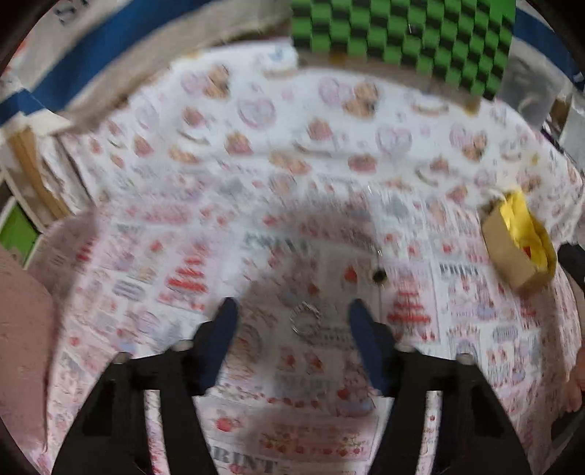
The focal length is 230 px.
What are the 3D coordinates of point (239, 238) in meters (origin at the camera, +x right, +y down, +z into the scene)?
(-0.043, -0.005, 0.184)

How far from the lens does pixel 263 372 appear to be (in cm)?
12.4

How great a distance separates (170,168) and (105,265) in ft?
0.489

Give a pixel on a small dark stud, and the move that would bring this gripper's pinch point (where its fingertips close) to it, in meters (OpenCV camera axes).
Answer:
[379, 275], offset (0.069, -0.010, 0.035)

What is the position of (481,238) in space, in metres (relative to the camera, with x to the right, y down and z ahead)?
(0.222, -0.007, 0.193)

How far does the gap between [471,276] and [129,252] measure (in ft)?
1.111

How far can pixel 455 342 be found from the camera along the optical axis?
13.1 centimetres

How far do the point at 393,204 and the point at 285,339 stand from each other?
170mm

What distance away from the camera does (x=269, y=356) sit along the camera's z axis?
0.130 metres

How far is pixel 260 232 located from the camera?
18.7 centimetres

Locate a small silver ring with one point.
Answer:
[305,319]

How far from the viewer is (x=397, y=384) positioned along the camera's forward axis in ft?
0.196

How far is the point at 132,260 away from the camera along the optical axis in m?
0.178

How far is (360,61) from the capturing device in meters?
0.130

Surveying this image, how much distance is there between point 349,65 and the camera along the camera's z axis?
135mm

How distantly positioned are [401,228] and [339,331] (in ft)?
0.391

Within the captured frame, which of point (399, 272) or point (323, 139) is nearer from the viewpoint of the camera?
point (399, 272)

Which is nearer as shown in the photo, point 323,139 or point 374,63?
point 374,63

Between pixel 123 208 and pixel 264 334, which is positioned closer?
pixel 264 334
